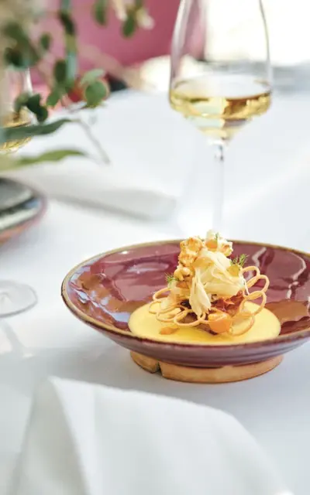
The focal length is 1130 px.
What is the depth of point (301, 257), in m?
0.916
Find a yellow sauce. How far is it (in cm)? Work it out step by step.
Location: (203, 336)
Endpoints: (130, 329), (279, 330)
Size in pixels = √((279 − 130)² + (330 − 329)²) = 149 px
Real size ≈ 10.7 cm
Depth = focal length × real size / size in pixels = 1130 × 10.7 / 149 = 81.1 cm
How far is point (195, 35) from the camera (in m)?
1.118
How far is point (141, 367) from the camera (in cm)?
82.3
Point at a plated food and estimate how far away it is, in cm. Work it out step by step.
Location: (209, 298)
Endpoints: (133, 312), (266, 289)
Size in pixels = √((266 − 133)² + (312 − 289)²) = 135 px
Real size ≈ 9.8 cm
Depth = focal length × real size / size in pixels = 1130 × 9.8 / 135 = 82.0 cm
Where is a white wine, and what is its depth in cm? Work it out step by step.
Location: (220, 102)
Endpoints: (170, 103), (270, 102)
Size in pixels = √((270 − 170)² + (103 − 102)²) = 100 px
Real size ≈ 9.8 cm
Depth = focal length × real size / size in pixels = 1130 × 9.8 / 100 = 110.7 cm
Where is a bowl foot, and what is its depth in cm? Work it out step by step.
Location: (204, 372)
Endpoints: (133, 360), (277, 364)
Size in pixels = √((277 − 133)² + (364 − 360)²) = 144 px
Real size ≈ 10.2 cm
Depth = focal length × real size / size in pixels = 1130 × 10.2 / 144 = 80.0 cm
